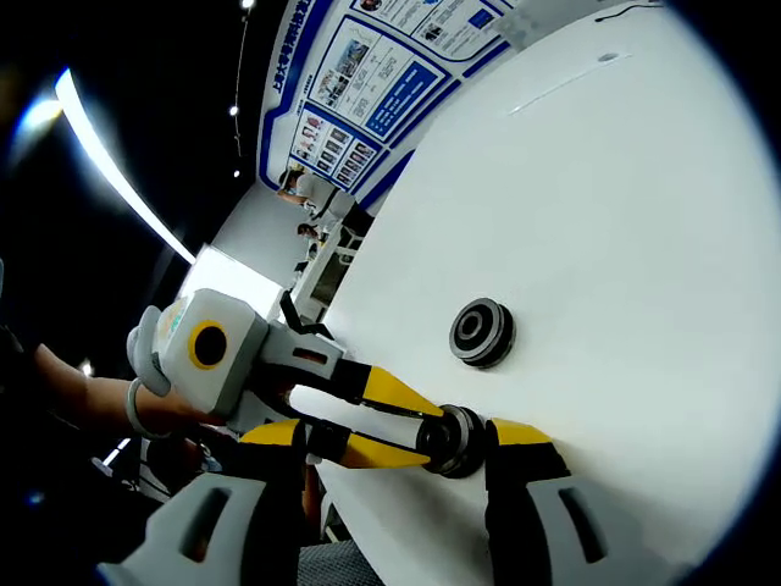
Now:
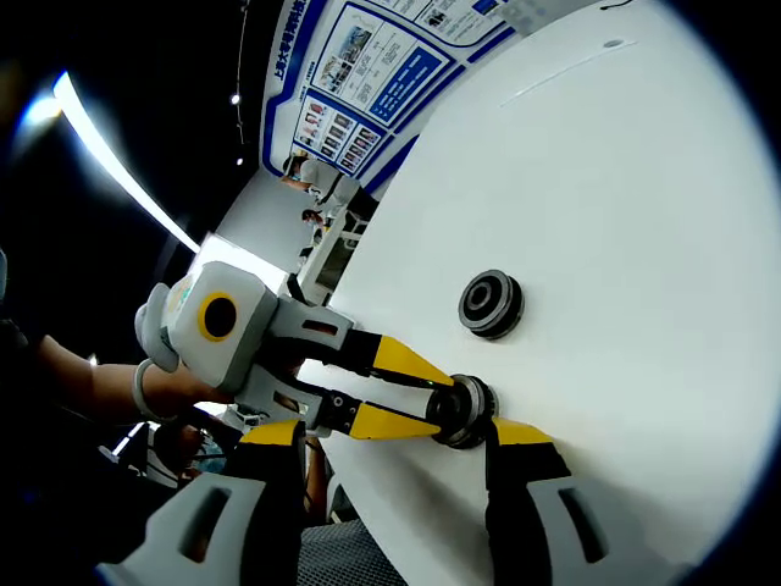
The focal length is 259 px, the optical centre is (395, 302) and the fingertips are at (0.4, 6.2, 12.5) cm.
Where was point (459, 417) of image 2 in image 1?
[448, 446]
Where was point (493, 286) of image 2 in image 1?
[484, 315]
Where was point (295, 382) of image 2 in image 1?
[286, 409]
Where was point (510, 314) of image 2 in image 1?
[501, 343]
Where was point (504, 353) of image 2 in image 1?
[496, 381]
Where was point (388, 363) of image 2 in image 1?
[378, 394]
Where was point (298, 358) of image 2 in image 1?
[289, 383]
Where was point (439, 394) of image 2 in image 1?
[429, 425]
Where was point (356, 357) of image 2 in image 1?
[346, 386]
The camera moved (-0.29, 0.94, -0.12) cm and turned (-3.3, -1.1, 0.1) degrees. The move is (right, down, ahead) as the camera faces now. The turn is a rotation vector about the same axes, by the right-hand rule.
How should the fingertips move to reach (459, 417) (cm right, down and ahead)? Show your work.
In image 1: (448, 446)
Lens distortion: too large to triangulate
Depth ≈ 12.3 cm
Right of the camera ≈ 3.3 cm
Down from the camera ≈ 6.0 cm
From the fingertips = (right, down, depth) - fingertips = (3.3, 6.0, 12.3) - (0.4, 6.2, 12.5) = (2.9, -0.2, -0.2) cm
If I closed now, would that point be between the fingertips? maybe
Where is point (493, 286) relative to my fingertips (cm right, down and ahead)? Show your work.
In image 1: (484, 315)
Lens distortion: too large to triangulate
Depth ≈ 14.8 cm
Right of the camera ≈ 5.9 cm
Down from the camera ≈ -1.0 cm
From the fingertips = (right, down, depth) - fingertips = (5.9, -1.0, 14.8) - (0.4, 6.2, 12.5) = (5.5, -7.2, 2.3) cm
If I closed now, would that point be between the fingertips? no
